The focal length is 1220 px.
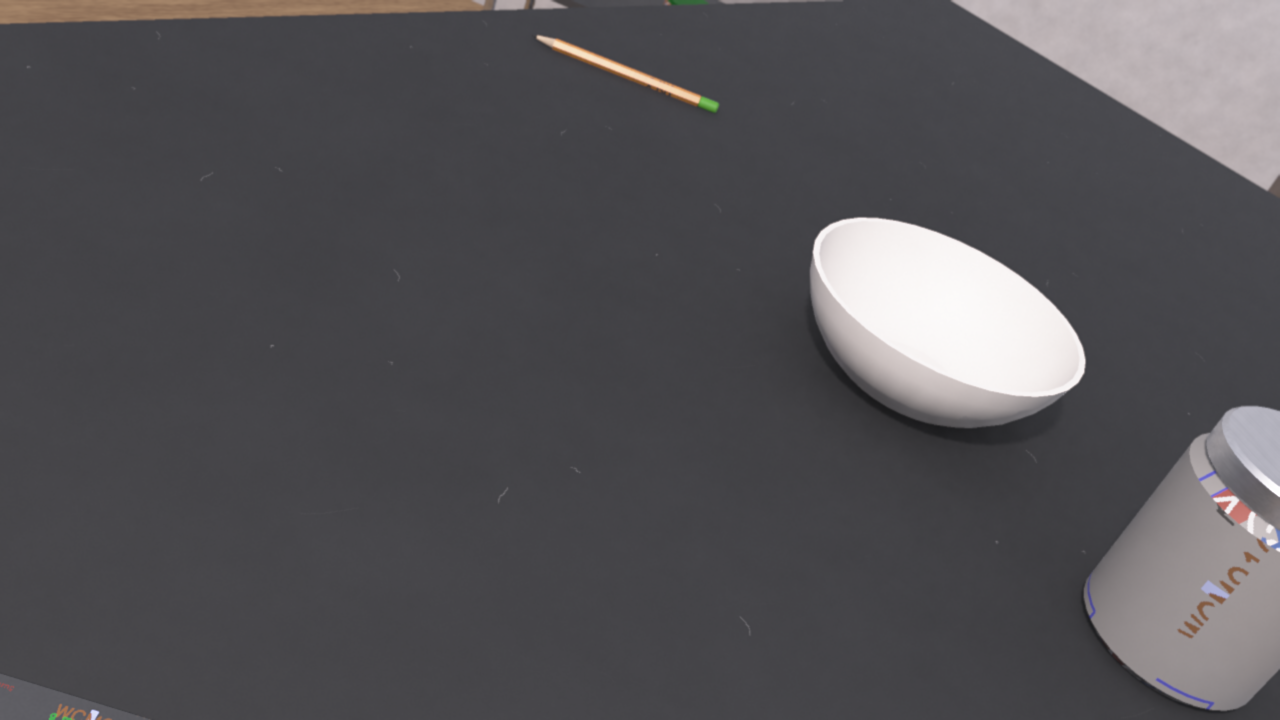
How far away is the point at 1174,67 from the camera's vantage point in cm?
292.8

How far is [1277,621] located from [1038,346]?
215 millimetres

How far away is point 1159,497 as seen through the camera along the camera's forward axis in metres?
0.52

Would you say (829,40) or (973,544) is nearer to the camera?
(973,544)

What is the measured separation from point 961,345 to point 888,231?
0.08m

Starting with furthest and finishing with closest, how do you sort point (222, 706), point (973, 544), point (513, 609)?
point (973, 544), point (513, 609), point (222, 706)

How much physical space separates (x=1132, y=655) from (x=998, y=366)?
0.648 ft

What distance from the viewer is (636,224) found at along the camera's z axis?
2.320ft

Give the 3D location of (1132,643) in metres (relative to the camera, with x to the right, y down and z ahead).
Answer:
(0.210, 0.121, 0.523)

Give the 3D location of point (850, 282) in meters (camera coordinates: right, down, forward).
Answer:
(0.118, -0.043, 0.687)

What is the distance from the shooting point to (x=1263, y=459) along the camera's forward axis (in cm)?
48.5

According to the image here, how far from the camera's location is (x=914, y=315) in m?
0.70

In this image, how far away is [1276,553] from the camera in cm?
47.4

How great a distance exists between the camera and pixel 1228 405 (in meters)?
0.77

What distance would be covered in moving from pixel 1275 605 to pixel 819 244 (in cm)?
27.1

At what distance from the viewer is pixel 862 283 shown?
69.2 centimetres
